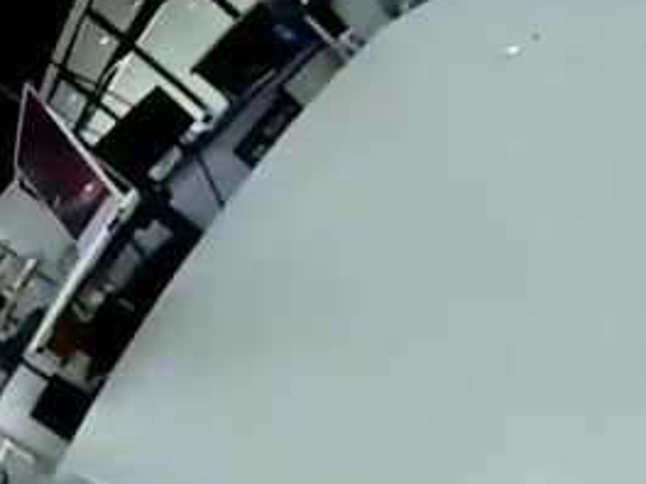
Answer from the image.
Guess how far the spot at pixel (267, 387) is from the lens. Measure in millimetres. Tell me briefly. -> It's roughly 271 mm from the lens.
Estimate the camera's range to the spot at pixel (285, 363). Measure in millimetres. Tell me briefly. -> I'd say 278 mm.
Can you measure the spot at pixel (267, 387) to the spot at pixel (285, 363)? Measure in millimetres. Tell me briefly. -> 17 mm
